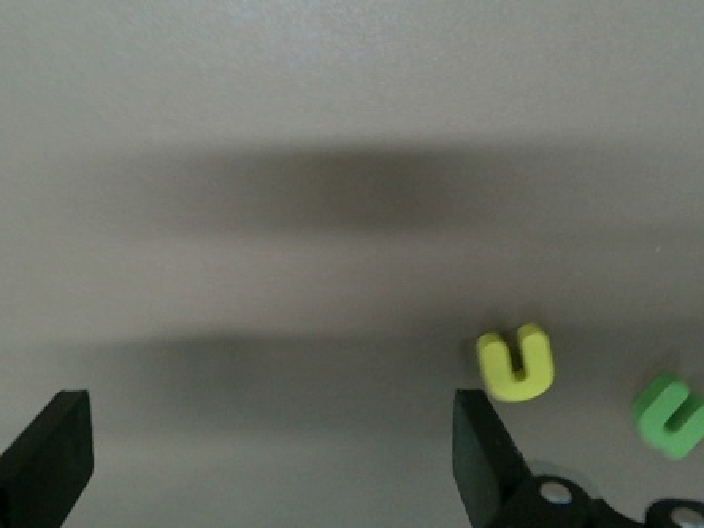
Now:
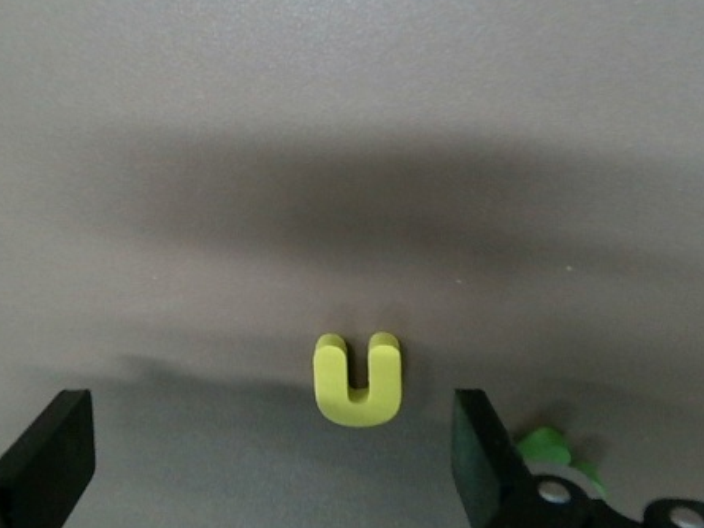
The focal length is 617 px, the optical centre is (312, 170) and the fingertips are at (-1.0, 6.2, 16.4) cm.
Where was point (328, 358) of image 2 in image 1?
[493, 352]
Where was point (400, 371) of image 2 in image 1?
[550, 351]
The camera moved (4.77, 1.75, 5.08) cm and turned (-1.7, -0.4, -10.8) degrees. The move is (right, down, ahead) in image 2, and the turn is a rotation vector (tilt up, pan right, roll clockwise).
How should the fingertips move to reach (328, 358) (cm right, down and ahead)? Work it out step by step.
Same point in image 1: (493, 352)
Lens distortion: small
Corrected for the turn = (493, 352) rotated by (1.7, 0.4, 10.8) degrees = (461, 363)
Parallax in x = 461 - 328 = 133 px
Pixels from centre = 461 - 312 = 149 px
Depth = (focal length · move right - pixels from centre · move ahead) / parallax = (617 · 4.77 - 149 · 5.08) / 133 = (2943.09 - 756.92) / 133 = 2186.17 / 133 = 16.4 cm
Right of the camera = (x - centre x) · depth / focal length = (328 - 312) · 16.4 / 617 = 0.4 cm
Down from the camera = (y - centre y) · depth / focal length = (358 - 170) · 16.4 / 617 = 5.0 cm
Offset = (right, down, depth) - fingertips = (0.4, 5.0, 16.4) - (-1.0, 6.2, 16.4) = (1.4, -1.2, 0.0) cm
Between the fingers? maybe
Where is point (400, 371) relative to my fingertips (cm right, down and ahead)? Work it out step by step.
Same point in image 1: (550, 351)
Lens distortion: small
Corrected for the turn = (550, 351) rotated by (1.7, 0.4, 10.8) degrees = (517, 373)
Parallax in x = 517 - 400 = 117 px
Pixels from centre = 517 - 312 = 205 px
Depth = (focal length · move right - pixels from centre · move ahead) / parallax = (617 · 4.77 - 205 · 5.08) / 117 = (2943.09 - 1041.4) / 117 = 1901.69 / 117 = 16.3 cm
Right of the camera = (x - centre x) · depth / focal length = (400 - 312) · 16.3 / 617 = 2.3 cm
Down from the camera = (y - centre y) · depth / focal length = (371 - 170) · 16.3 / 617 = 5.3 cm
Offset = (right, down, depth) - fingertips = (2.3, 5.3, 16.3) - (-1.0, 6.2, 16.4) = (3.3, -0.9, -0.1) cm
Between the fingers? maybe
